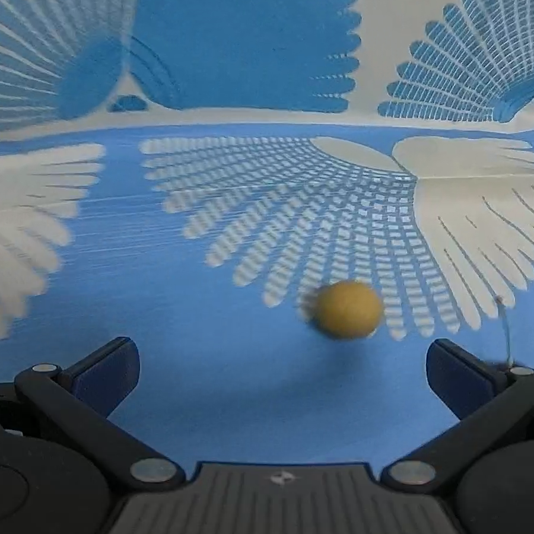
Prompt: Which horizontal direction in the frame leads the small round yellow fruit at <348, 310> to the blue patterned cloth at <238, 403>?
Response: left

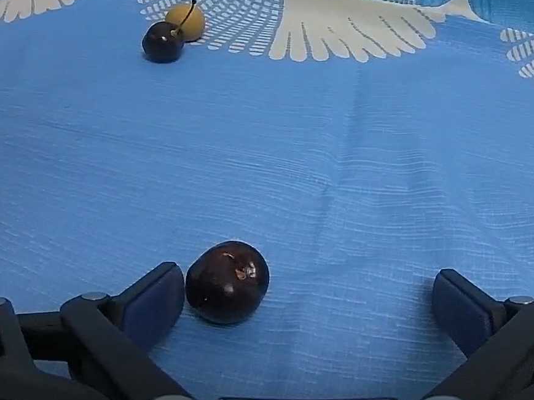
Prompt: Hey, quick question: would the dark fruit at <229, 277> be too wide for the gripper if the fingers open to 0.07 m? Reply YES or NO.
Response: NO

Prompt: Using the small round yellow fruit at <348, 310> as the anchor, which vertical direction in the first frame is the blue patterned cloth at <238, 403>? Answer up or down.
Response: down

